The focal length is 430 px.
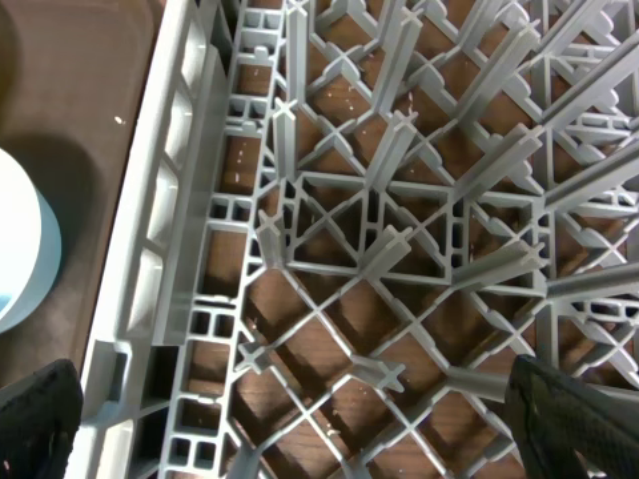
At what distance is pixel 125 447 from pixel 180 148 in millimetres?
137

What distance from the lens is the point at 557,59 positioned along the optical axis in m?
0.29

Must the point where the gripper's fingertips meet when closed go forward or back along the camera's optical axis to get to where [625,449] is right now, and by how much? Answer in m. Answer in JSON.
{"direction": "back", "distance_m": 0.029}

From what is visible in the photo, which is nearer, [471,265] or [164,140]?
[164,140]

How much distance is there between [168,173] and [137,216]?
1.57 inches

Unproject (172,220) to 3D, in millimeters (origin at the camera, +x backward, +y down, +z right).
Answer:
(-202, -9, -70)

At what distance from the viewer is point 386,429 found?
24.1 centimetres

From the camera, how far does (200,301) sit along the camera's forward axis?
0.789 feet

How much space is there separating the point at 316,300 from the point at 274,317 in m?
0.03

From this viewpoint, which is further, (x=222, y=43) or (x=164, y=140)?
(x=222, y=43)

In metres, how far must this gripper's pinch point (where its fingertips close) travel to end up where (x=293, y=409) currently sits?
0.16

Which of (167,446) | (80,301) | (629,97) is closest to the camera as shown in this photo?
(167,446)

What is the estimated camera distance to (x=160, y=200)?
7.77 inches

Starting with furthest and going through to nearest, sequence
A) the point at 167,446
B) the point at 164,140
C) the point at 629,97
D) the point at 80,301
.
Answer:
the point at 629,97 → the point at 80,301 → the point at 167,446 → the point at 164,140

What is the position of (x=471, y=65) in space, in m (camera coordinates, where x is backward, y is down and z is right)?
(-0.296, -0.116, 0.101)

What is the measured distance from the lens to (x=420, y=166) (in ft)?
0.90

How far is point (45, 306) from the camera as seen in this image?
9.78 inches

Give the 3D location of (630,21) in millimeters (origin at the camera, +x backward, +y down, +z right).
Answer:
(-302, -145, 206)

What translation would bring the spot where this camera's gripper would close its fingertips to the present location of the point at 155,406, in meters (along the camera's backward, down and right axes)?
(-0.111, 0.048, -0.073)

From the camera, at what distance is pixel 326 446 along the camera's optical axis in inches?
9.52

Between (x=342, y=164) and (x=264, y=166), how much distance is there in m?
0.05

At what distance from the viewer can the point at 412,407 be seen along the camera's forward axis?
246 millimetres

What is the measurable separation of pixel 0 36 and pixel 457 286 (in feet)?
1.16

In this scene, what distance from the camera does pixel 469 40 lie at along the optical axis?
288 millimetres

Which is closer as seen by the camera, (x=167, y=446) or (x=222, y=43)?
(x=167, y=446)

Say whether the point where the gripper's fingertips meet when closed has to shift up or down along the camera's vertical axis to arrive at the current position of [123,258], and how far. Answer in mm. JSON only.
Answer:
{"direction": "up", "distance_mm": 27}

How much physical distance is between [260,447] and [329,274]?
10.2 centimetres
